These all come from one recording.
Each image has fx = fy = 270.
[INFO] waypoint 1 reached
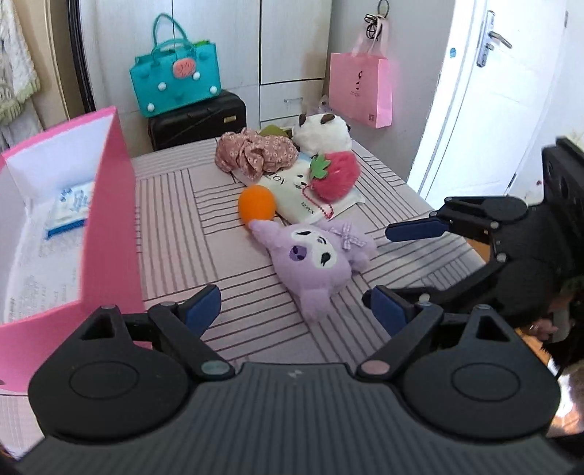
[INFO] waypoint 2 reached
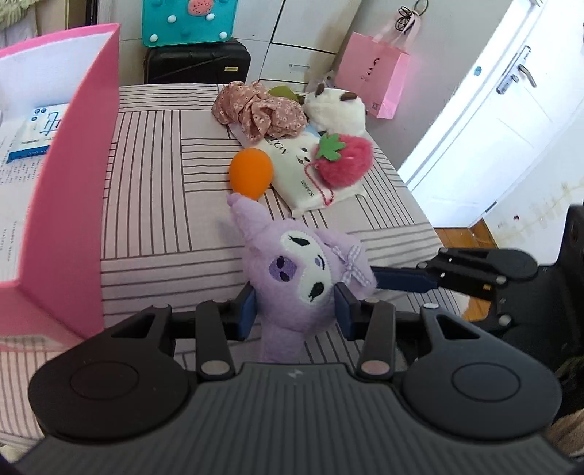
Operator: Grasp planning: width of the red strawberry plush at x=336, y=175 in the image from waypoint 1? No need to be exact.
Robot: Close to 0.05 meters.
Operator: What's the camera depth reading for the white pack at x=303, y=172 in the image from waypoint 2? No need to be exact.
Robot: That's 0.26 meters.
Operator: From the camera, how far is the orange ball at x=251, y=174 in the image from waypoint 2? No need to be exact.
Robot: 0.23 meters or so.
